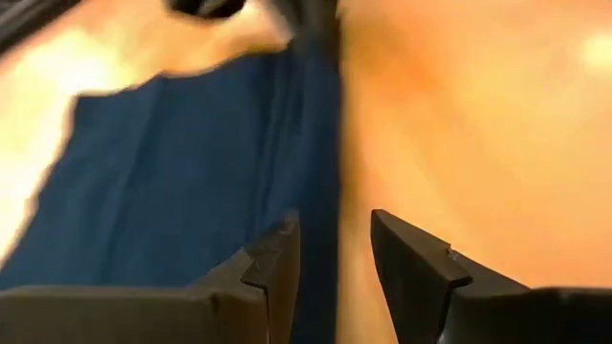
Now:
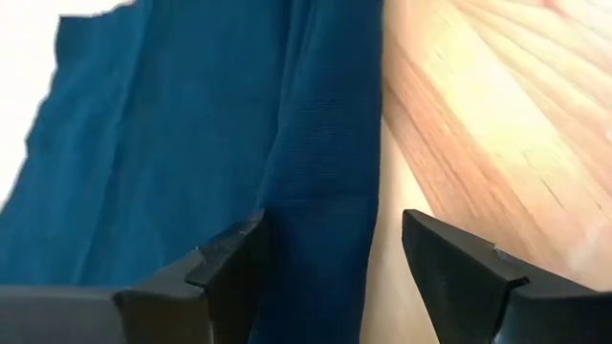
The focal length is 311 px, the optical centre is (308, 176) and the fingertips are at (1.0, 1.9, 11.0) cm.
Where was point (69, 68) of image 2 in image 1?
[82, 137]
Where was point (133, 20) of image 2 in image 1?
[142, 100]
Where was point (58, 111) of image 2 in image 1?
[69, 172]
